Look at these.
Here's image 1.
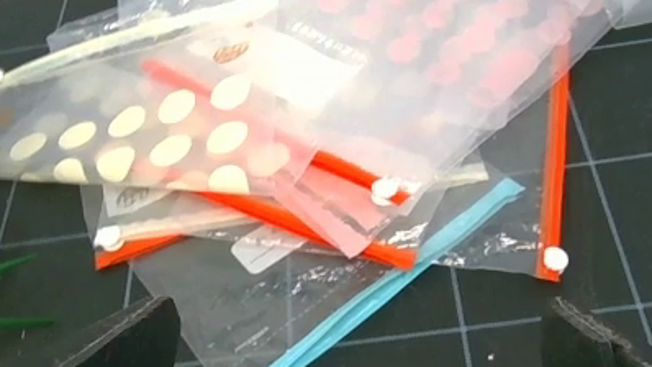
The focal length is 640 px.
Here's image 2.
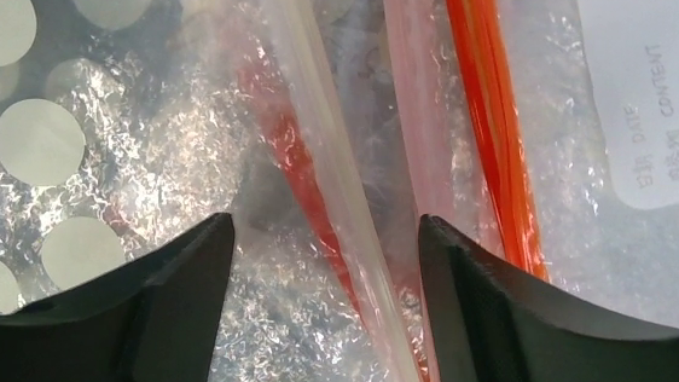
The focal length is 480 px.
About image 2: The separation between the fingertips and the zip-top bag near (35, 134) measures 10.2 cm.
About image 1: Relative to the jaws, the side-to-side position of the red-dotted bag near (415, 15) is 3.8 cm right.
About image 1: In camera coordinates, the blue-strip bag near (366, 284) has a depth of 39.7 cm.
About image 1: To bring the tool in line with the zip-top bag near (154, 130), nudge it left.
